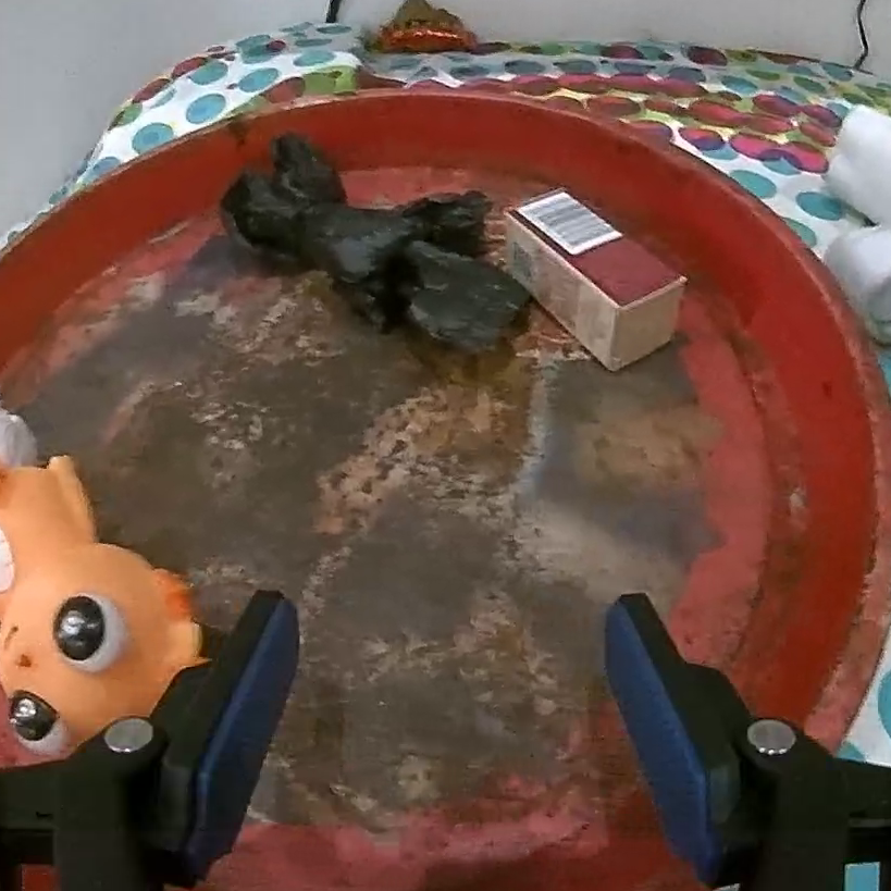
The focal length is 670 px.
Input: camera to the small brown box near x=596, y=280 distance pls
I need it in millimetres. Return JSON.
Output: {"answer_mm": 195}
Input: Estimate the small brown box near x=596, y=280's real width, not how big it looks in the image. I need it in millimetres. Return JSON.
Output: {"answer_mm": 35}
Input: Length of the small brown box near x=596, y=280 (longest side)? I need it in millimetres. Return JSON.
Output: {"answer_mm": 67}
Input: From the camera, how far is the worn red round tray? I need it in millimetres. Return JSON.
Output: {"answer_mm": 128}
